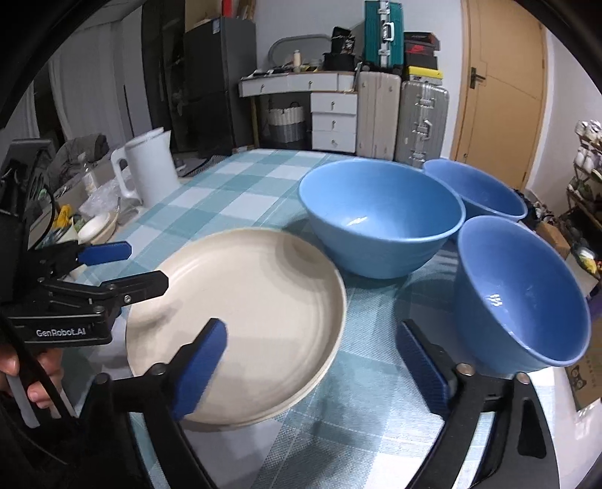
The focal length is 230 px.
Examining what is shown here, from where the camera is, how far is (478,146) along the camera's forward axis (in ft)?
5.71

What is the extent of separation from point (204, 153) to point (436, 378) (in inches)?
111.75

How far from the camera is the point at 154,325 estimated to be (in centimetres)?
19.1

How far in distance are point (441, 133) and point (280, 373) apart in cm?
197.7

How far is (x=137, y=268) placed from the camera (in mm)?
283

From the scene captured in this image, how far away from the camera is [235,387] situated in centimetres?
16.1

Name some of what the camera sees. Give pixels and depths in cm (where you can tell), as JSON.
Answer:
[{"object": "cream dish", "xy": [96, 228]}, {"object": "white kettle", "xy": [151, 169], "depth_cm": 55.7}]

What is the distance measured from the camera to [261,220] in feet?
1.17

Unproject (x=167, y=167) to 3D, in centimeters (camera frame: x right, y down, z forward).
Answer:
(-47.2, -30.2, 60.3)

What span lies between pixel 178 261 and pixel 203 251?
1.36 inches

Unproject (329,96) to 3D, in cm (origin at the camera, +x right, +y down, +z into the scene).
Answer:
(13.8, -132.9, 153.2)

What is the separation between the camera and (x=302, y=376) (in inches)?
6.59

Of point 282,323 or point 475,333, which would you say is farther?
point 282,323

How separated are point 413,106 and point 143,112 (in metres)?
3.26

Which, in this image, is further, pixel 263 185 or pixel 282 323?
pixel 263 185

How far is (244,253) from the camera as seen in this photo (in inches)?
10.72

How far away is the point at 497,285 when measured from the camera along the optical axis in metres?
0.21

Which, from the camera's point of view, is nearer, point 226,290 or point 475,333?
point 475,333
